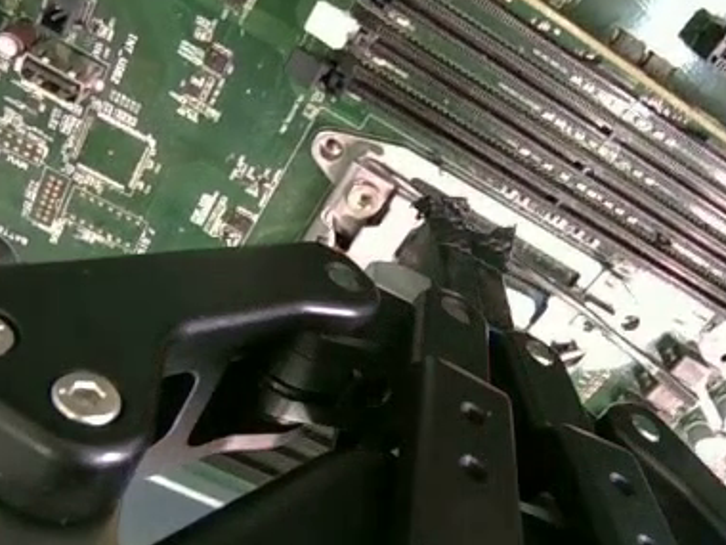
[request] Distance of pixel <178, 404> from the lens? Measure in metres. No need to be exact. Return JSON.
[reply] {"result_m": 0.10}
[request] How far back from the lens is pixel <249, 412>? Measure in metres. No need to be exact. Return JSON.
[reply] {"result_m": 0.11}
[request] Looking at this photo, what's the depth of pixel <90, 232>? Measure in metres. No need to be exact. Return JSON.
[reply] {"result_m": 0.20}
